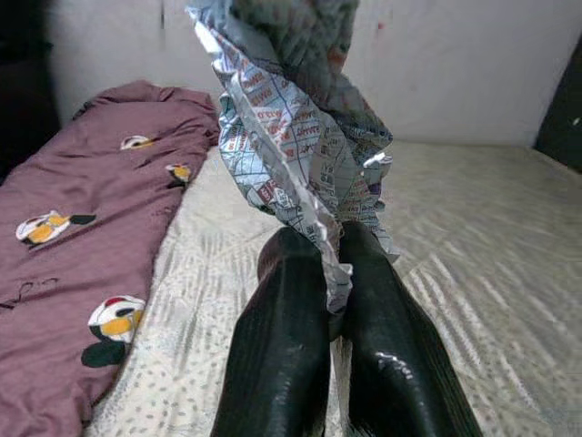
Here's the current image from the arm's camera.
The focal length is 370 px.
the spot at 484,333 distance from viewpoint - 0.593 m
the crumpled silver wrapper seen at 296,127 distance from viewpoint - 0.081 m
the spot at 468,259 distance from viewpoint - 0.768 m
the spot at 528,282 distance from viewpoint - 0.719 m
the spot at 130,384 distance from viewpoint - 0.472 m
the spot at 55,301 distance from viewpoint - 0.547 m
